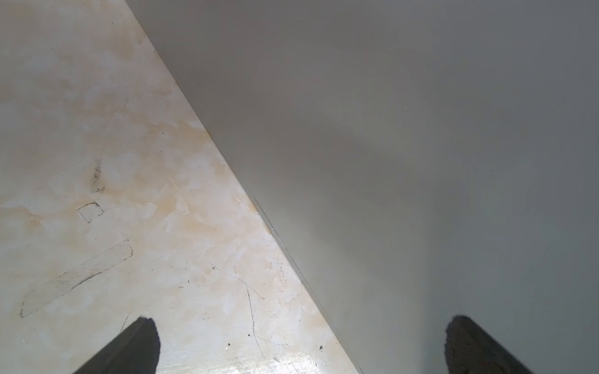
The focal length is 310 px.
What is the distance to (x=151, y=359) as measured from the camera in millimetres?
98

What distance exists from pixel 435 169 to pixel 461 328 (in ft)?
0.16

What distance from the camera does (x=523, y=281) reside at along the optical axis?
11.0cm

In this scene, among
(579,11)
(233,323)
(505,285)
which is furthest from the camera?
(233,323)

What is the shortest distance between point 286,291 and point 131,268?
0.432 feet

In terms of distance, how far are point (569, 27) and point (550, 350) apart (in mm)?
111

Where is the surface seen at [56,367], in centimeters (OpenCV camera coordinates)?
(-15.7, 10.8, 20.6)

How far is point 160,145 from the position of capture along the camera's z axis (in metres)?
0.24

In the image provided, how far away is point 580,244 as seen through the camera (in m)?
0.09

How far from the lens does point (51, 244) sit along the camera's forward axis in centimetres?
20.8

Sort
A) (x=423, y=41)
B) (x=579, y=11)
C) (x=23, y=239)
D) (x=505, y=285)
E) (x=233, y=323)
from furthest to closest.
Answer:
(x=233, y=323) > (x=23, y=239) > (x=505, y=285) > (x=423, y=41) > (x=579, y=11)

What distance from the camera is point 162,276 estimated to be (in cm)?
23.9

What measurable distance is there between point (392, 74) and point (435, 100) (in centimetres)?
1.6

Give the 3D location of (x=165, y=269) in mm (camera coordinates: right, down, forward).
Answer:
(-103, 58, 240)

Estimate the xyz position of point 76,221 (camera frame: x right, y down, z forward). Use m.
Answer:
(-0.155, 0.022, 0.215)

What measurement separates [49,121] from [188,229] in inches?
4.73

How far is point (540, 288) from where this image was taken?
10.7 centimetres

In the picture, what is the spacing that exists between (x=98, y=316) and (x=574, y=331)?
26.0 centimetres

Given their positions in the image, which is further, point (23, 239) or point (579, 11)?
point (23, 239)

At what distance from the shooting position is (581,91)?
69mm

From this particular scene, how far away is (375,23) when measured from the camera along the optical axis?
95 millimetres

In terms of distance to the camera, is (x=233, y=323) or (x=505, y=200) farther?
(x=233, y=323)
